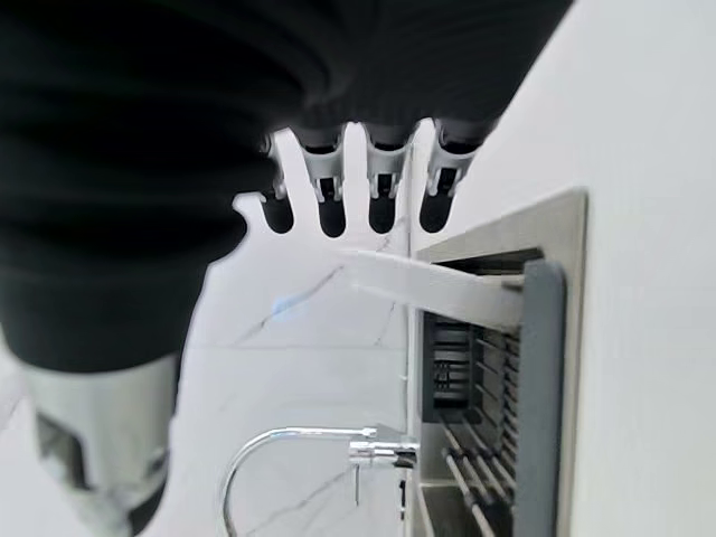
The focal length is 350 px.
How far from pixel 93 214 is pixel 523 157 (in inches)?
8.82

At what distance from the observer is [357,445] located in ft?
1.565

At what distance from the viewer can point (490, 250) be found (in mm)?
208

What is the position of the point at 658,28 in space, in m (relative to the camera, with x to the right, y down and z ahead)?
(0.104, -0.085, 0.113)

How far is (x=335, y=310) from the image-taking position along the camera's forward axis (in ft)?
1.746

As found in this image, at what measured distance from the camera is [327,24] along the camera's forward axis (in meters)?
0.053

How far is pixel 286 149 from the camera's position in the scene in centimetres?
50.8

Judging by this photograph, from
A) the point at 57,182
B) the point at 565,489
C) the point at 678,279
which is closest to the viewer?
the point at 57,182

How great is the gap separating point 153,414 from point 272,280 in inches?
18.52

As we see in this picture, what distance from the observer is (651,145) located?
0.382ft

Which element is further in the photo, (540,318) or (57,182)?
(540,318)

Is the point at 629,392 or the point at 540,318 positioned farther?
the point at 540,318

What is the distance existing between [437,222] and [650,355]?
0.093 metres

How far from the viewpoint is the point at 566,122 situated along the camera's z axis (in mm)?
164

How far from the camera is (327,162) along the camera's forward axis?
0.456 feet

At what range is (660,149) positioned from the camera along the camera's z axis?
0.371ft

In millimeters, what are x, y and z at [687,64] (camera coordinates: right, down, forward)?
(104, -67, 104)

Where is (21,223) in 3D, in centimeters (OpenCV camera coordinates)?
(-4.4, -0.9, 4.8)

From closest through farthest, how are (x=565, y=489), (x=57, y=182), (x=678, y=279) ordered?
(x=57, y=182) → (x=678, y=279) → (x=565, y=489)

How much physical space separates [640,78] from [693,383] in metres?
0.102

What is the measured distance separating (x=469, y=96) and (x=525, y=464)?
16.1 cm

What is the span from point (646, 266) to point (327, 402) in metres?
0.486

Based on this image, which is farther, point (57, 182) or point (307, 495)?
point (307, 495)
